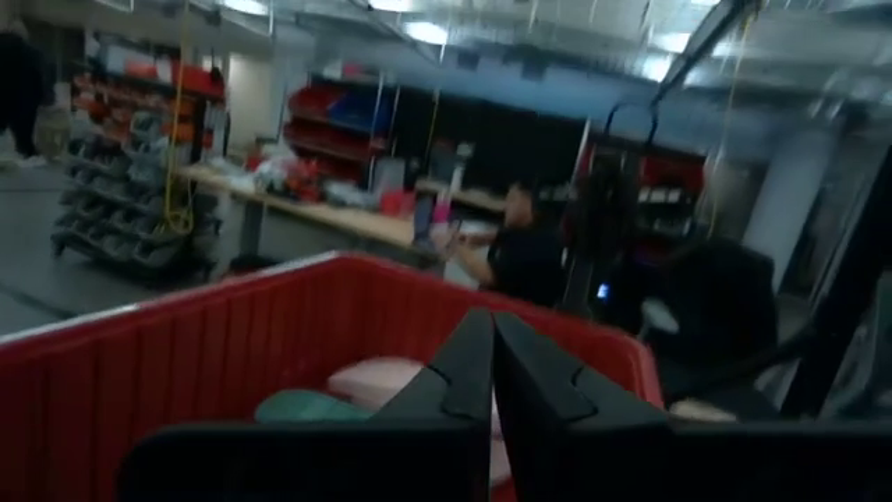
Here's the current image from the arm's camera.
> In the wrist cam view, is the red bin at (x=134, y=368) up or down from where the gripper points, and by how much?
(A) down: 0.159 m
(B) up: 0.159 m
A
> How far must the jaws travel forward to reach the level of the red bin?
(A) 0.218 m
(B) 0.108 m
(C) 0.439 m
A
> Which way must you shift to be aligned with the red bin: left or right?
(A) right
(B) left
B
